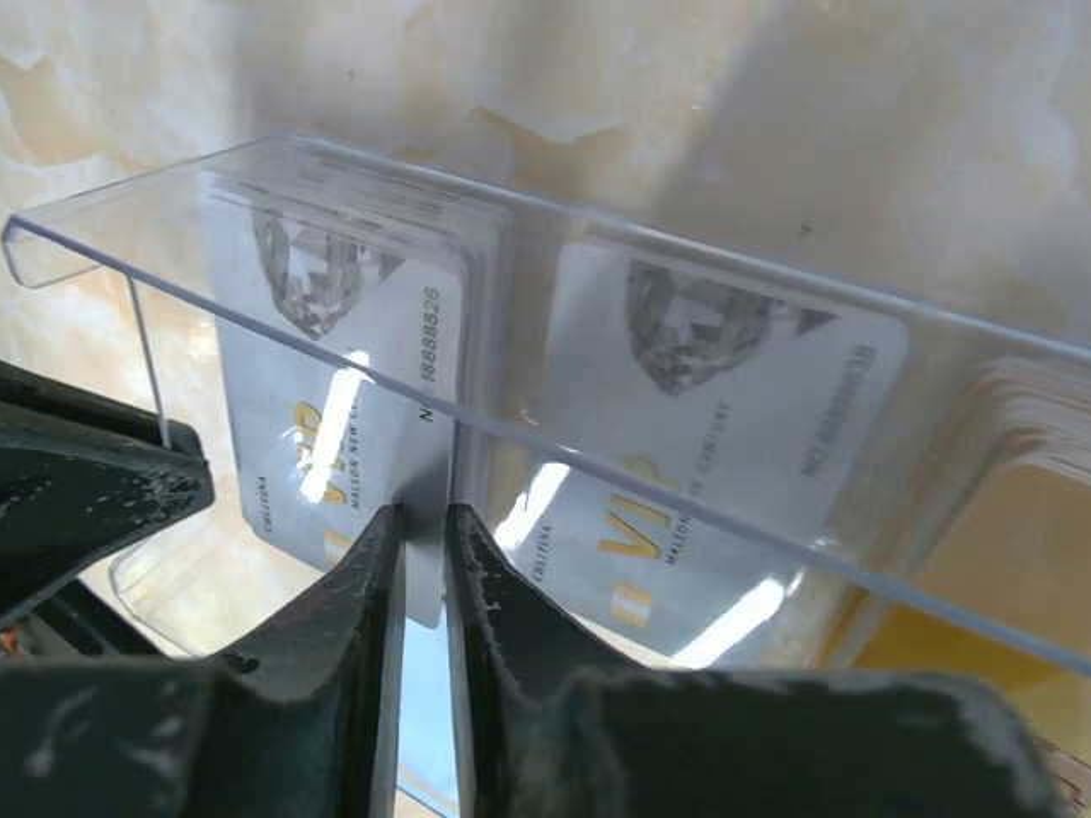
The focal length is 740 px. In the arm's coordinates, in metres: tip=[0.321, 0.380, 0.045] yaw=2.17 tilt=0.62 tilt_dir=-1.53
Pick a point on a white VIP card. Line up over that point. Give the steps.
White VIP card: pixel (720, 375)
Spot straight below the gripper: (469, 472)
Error right in the image ≈ 0.047 m
Error up in the image ≈ 0.038 m
Image right, in the arm's axes = (cos(yaw), sin(yaw)) = (cos(2.17), sin(2.17)) = (-0.564, 0.826)
Image up, in the arm's axes = (-sin(yaw), cos(yaw)) = (-0.826, -0.564)
Move = error right · image right + error up · image up = 0.047 · (-0.564, 0.826) + 0.038 · (-0.826, -0.564) = (-0.058, 0.017) m
New position = tip + move = (0.321, 0.380) + (-0.058, 0.017) = (0.263, 0.397) m
Length of the move = √((-0.058)² + 0.017²) = 0.060 m
Lined up already (within 0.02 m)? 0.060 ≥ 0.02, so no
